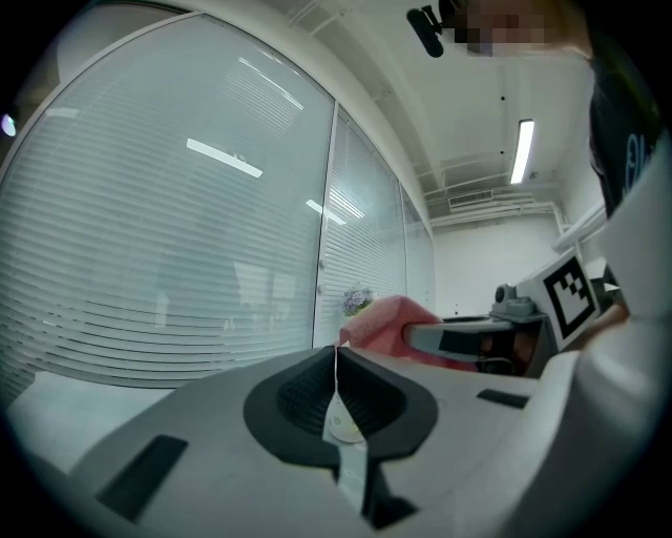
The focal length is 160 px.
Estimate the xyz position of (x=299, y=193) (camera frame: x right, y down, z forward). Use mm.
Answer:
(-131, -281, 546)

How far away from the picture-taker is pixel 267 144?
442 millimetres

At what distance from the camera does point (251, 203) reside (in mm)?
410

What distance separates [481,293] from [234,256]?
3.894 metres

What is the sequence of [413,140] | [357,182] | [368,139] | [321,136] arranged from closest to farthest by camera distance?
1. [321,136]
2. [357,182]
3. [368,139]
4. [413,140]

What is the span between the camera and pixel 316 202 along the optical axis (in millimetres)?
606

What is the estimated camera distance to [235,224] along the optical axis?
0.377m

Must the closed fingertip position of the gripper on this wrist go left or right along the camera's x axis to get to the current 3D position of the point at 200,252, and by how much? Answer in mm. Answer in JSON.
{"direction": "left", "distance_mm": 328}

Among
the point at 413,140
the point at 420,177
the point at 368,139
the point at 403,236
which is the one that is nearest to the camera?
the point at 368,139

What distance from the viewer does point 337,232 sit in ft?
2.236

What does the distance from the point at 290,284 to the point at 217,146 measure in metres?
0.477

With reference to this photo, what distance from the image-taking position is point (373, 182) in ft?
3.515

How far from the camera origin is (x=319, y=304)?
1.846 ft

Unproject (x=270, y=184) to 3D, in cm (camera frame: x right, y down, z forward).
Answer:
(-21.0, -27.7, 45.6)

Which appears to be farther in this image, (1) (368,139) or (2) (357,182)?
(1) (368,139)

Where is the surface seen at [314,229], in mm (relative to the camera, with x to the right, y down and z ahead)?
(-79, -153, 588)

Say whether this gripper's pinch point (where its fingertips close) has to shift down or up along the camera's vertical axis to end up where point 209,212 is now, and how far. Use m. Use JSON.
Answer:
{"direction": "up", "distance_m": 0.196}

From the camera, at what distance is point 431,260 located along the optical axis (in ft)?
9.445

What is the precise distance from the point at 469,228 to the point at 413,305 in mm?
4081

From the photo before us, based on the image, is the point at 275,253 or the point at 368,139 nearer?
the point at 275,253

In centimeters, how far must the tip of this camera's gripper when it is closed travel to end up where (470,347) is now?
10.0

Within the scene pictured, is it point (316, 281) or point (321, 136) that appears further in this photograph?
point (321, 136)

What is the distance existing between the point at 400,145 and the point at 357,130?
168.5 centimetres

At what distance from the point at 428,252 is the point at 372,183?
7.462 ft

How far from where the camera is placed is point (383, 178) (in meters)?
1.272

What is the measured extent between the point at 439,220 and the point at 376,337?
388.6cm

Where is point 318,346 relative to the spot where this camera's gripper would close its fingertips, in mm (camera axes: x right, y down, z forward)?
(-69, 229, 436)
